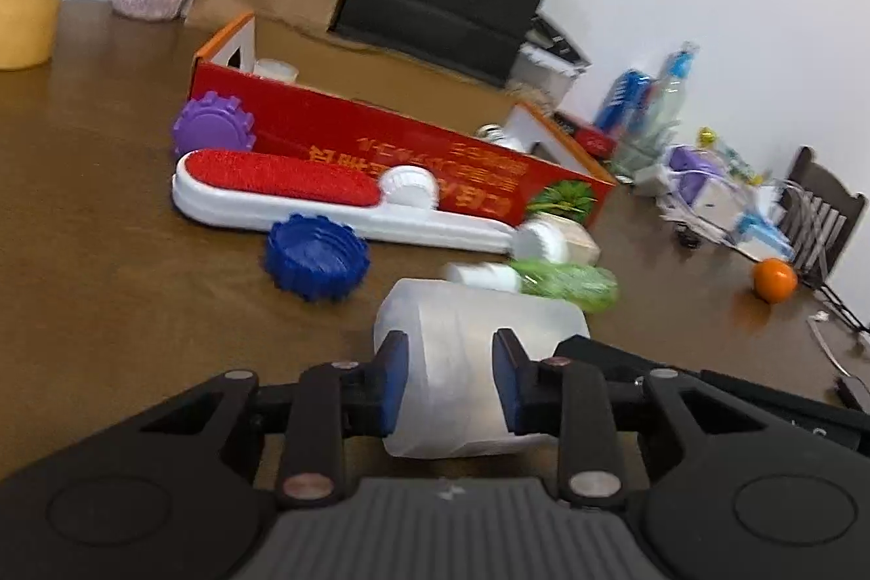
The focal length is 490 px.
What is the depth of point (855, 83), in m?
0.950
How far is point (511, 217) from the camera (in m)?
0.381
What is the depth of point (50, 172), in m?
0.219
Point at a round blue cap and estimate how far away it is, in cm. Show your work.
Pixel: (315, 258)
Endpoints: (267, 237), (363, 279)
Span in pixels = sqrt((363 - 267)^2 + (279 - 237)^2) = 105 px
Physical span ≈ 5.3 cm
Distance = focal length * physical span / span in pixels = 490 * 5.3 / 105 = 24.7 cm
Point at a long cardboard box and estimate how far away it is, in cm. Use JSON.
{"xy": [390, 151], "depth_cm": 32.5}
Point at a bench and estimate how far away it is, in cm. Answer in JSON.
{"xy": [63, 244], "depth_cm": 18.6}
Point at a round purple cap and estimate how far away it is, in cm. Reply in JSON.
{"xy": [214, 126], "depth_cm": 26.5}
